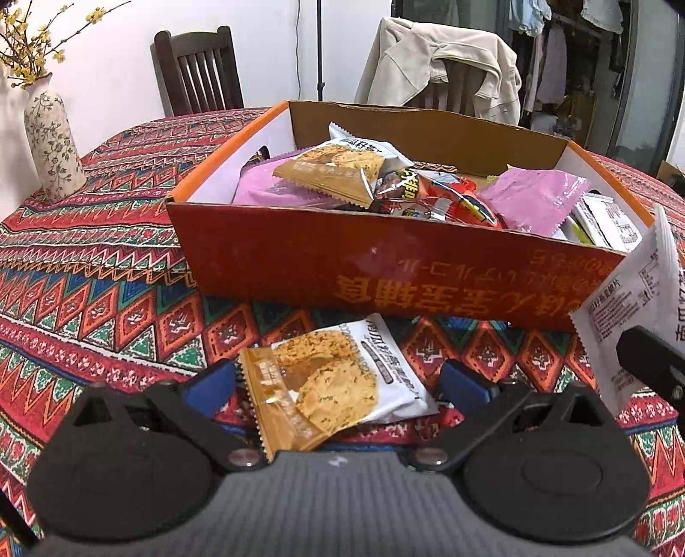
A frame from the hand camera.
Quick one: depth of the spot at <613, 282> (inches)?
Approx. 4.3 inches
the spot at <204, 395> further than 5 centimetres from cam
Yes
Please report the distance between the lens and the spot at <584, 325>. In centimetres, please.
Approx. 12.9 centimetres
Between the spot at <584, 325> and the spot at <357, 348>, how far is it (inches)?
Approx. 4.7 inches
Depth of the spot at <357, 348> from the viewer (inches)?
Approx. 5.7 inches
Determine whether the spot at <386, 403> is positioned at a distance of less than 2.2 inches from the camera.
No
